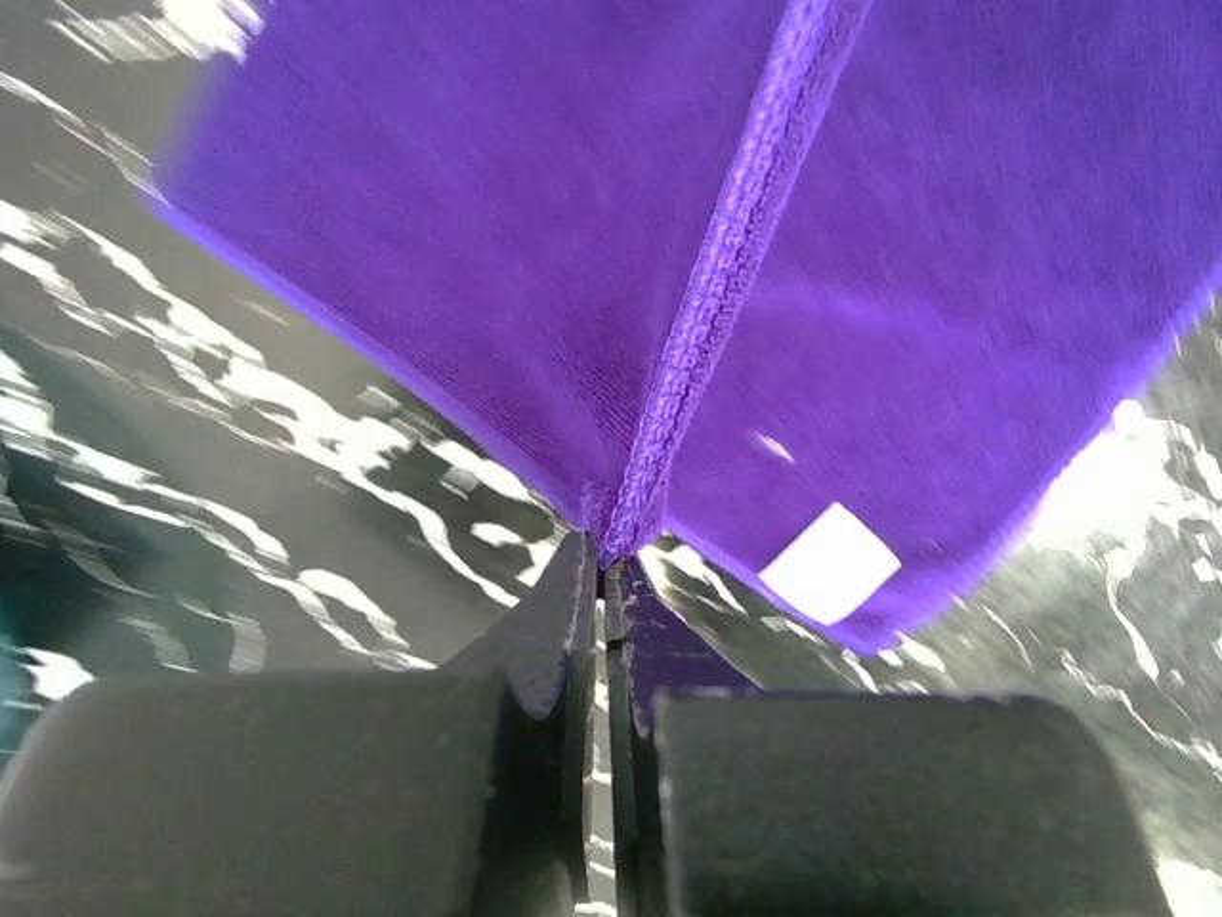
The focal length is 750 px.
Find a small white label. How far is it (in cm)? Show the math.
Position in the image: (837, 562)
Edges: (793, 606), (870, 529)
Size in pixels = sqrt((870 - 793)^2 + (606 - 529)^2) = 109 px
Real size: about 3.6 cm
Depth = focal length * real size / size in pixels = 750 * 3.6 / 109 = 24.8 cm
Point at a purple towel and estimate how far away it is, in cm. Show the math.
Position in the image: (948, 205)
Edges: (327, 324), (1180, 324)
Size in pixels = 1180 - 327 = 853 px
Real size: about 27.5 cm
Depth = focal length * real size / size in pixels = 750 * 27.5 / 853 = 24.2 cm
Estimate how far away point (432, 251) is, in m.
0.248
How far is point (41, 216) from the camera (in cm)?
26.5
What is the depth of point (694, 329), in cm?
15.0
